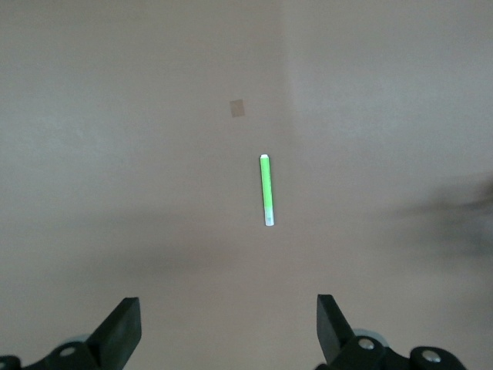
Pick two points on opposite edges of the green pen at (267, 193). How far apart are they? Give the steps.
True size ≈ 13.3 cm
Edges: (264, 154), (270, 225)
Size in the image = √((270 − 264)² + (225 − 154)²) = 71 px
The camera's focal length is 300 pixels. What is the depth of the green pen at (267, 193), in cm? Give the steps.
Distance = focal length × true size / size in the image = 300 × 13.3 / 71 = 56.2 cm
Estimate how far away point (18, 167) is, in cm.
55.8
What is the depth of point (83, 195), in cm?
56.3
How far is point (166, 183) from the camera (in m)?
0.560
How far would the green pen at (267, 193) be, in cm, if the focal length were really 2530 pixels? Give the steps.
Distance = focal length × true size / size in the image = 2530 × 13.3 / 71 = 473.9 cm
